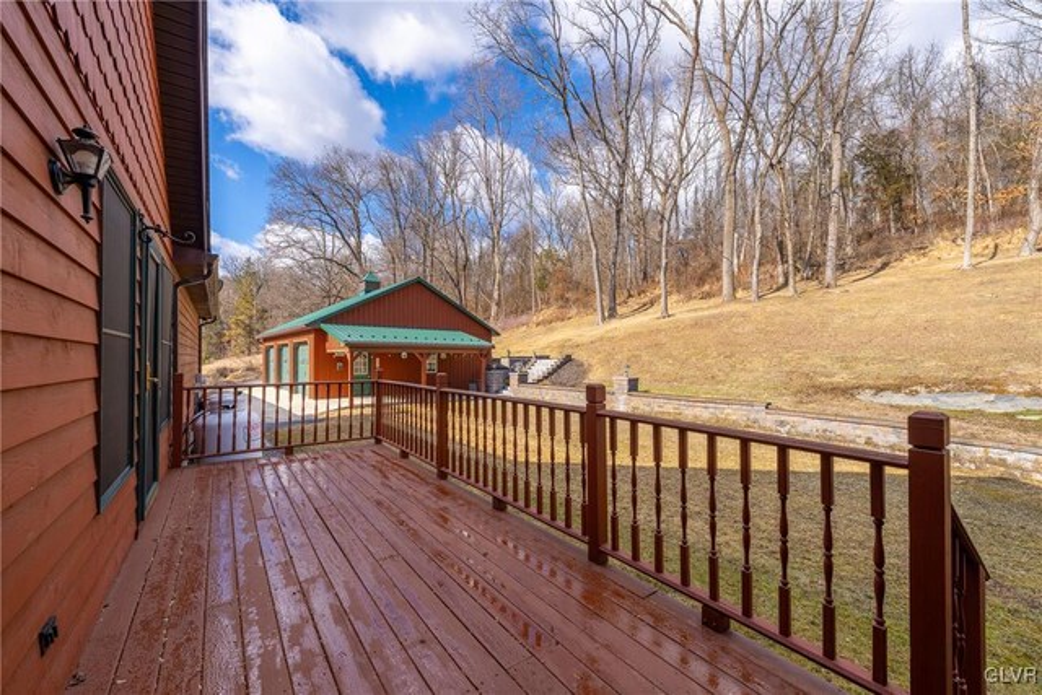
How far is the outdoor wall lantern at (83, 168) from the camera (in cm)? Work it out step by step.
Edges: (81, 126), (88, 222)
True span: about 37.5 cm
Apparent span = sqrt((88 - 81)^2 + (222 - 126)^2) = 96 px
Focal length: about 450 px
Depth = focal length * true span / apparent span = 450 * 37.5 / 96 = 175.8 cm
